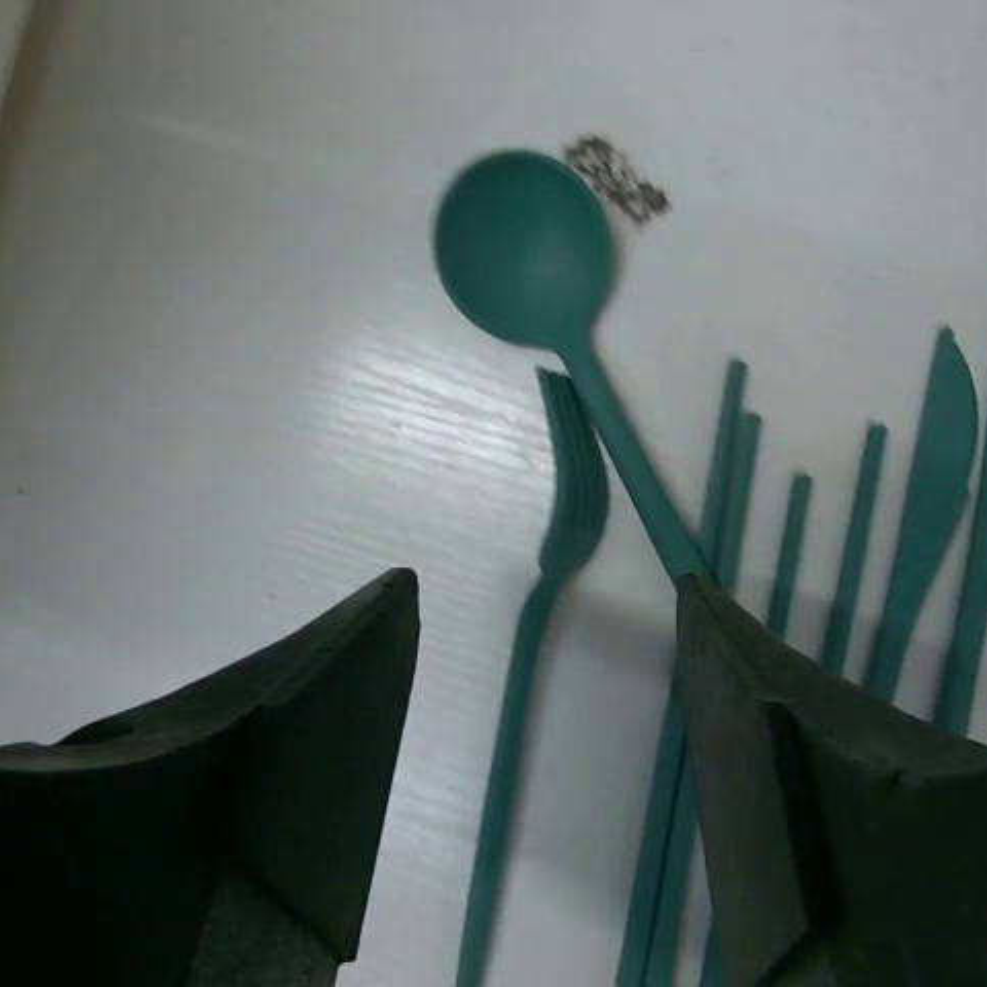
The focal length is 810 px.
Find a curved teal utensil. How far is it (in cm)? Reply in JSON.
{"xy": [948, 422], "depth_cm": 18.8}
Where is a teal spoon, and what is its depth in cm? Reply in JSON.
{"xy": [523, 235], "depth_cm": 19.9}
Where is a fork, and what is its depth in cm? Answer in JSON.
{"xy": [578, 519], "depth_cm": 19.8}
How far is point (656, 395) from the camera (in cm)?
19.7
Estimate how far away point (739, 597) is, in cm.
19.4
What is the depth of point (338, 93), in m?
0.209
